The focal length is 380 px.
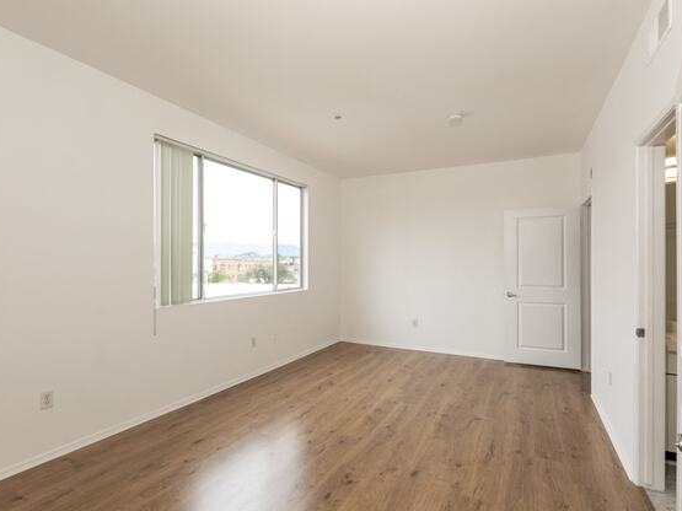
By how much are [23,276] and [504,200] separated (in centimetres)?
519

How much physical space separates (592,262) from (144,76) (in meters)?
4.23

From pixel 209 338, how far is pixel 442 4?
3375 millimetres

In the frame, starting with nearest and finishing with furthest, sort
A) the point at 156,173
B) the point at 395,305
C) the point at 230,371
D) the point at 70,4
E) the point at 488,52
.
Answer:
the point at 70,4, the point at 488,52, the point at 156,173, the point at 230,371, the point at 395,305

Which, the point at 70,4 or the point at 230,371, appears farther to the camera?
the point at 230,371

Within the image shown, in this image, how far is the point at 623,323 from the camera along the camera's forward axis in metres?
2.55

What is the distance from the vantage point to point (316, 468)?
8.12ft

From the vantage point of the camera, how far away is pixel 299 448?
8.95 feet

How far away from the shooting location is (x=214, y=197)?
403 centimetres

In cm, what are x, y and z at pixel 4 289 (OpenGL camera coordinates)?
(-205, -21, -234)

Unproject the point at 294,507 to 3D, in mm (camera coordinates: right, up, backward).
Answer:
(-255, -1376, -2080)

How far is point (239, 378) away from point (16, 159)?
9.22ft

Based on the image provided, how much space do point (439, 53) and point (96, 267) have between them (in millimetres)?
2855

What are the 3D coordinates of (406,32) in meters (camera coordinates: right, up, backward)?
(0.39, 1.34, -2.29)

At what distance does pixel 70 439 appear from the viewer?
2.66 m

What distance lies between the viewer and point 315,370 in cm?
471

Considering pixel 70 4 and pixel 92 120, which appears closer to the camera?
pixel 70 4

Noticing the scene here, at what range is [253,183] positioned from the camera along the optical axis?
4.69 metres

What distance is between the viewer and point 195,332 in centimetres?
367

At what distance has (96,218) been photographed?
9.29 feet

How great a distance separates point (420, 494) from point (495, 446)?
0.88 m

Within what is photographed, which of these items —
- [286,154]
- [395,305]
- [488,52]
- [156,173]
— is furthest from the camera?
[395,305]

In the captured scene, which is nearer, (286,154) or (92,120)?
(92,120)
